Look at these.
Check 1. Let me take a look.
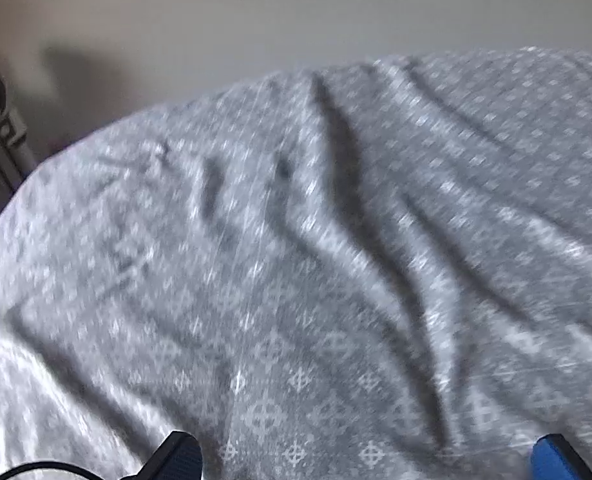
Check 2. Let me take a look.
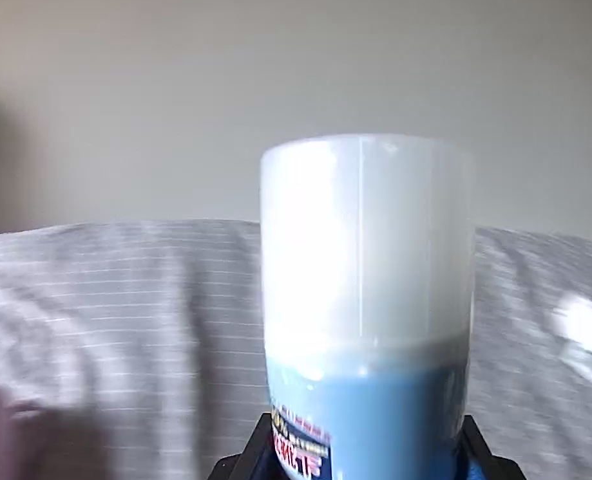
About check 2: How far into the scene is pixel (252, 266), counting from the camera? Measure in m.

0.482

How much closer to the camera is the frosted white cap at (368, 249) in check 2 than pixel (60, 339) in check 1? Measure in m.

0.187

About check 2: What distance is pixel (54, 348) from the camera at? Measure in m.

0.364

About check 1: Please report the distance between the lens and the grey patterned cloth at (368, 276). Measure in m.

0.229

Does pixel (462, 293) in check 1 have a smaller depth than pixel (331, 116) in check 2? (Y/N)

Y

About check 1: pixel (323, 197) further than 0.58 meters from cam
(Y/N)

N

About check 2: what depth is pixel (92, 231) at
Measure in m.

0.527

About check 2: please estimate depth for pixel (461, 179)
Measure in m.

0.083

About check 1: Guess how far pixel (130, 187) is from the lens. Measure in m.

0.423

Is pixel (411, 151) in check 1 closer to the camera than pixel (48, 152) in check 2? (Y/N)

Y

